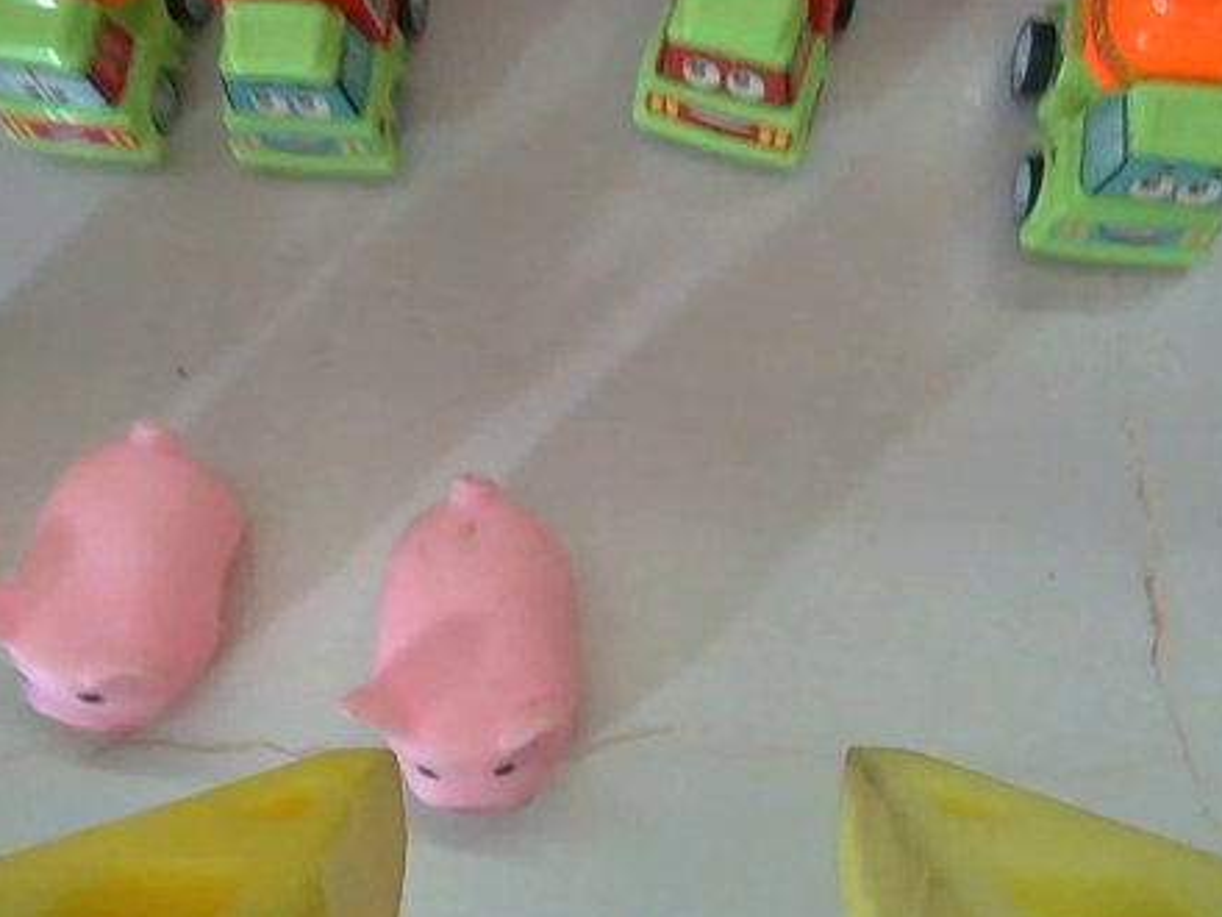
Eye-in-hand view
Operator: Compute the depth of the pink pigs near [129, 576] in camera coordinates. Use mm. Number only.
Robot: 161
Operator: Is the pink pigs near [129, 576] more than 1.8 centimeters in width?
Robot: Yes.
